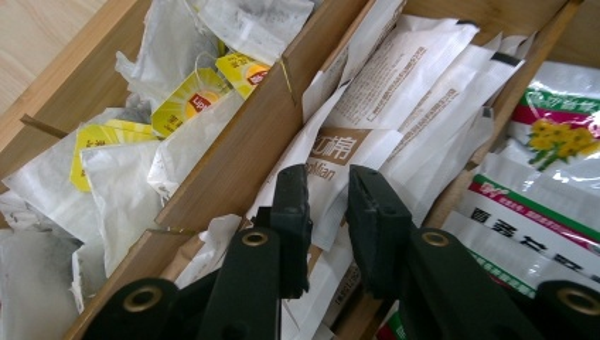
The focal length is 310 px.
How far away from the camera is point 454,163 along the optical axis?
3.73 inches

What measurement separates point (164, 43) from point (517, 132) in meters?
0.14

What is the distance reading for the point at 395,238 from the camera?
0.07 meters

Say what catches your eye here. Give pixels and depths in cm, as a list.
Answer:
- white-and-brown sachet [340, 150]: 12.7 cm
- wooden tea box [234, 162]: 11.4 cm

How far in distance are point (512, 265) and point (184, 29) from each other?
0.482ft

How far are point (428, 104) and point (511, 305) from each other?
3.18 inches

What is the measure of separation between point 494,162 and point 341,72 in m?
0.07

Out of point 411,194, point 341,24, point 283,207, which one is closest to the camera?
point 283,207

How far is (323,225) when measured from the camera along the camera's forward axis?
105 mm

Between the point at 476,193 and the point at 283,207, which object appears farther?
the point at 476,193

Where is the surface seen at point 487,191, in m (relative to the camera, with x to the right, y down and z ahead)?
(0.070, 0.008, 0.114)

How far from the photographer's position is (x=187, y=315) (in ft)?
0.20

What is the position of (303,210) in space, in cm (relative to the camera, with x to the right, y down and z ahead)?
(0.1, 1.0, 7.7)

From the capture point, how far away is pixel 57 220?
0.396 ft

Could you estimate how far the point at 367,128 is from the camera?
0.409 ft

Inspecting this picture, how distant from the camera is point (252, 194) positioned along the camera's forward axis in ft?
0.44

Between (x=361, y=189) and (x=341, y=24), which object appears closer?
(x=361, y=189)

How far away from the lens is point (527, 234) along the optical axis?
9.9 centimetres
